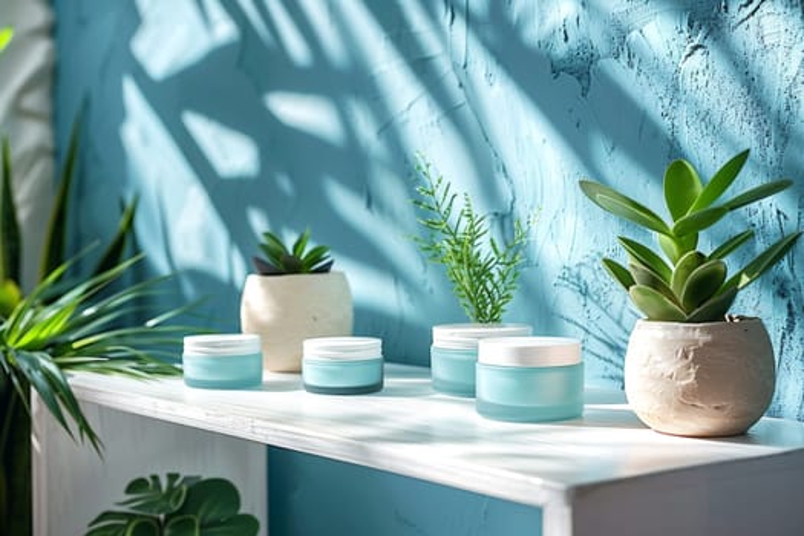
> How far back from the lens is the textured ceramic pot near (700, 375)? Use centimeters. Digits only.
126
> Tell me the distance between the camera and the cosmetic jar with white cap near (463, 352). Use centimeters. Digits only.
146
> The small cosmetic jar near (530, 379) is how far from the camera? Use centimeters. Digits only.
133
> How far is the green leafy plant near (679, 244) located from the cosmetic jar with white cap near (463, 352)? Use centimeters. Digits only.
23
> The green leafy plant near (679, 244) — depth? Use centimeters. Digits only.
129
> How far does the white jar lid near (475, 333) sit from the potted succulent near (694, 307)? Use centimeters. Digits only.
22
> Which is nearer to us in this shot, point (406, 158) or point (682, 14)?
point (682, 14)
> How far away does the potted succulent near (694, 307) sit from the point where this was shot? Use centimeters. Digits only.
128
